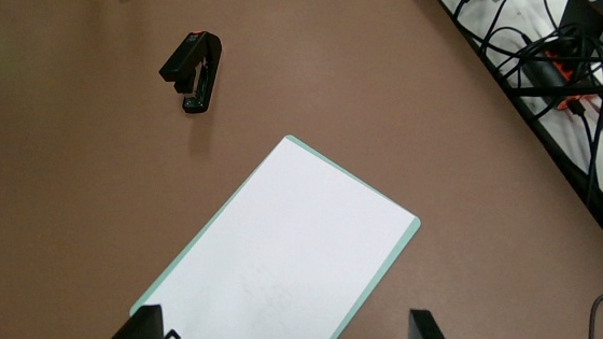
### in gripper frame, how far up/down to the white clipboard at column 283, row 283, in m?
Down 0.116 metres

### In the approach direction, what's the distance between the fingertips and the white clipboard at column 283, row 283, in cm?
Approximately 31.8 centimetres

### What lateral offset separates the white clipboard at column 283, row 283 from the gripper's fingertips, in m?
Left 0.026 metres

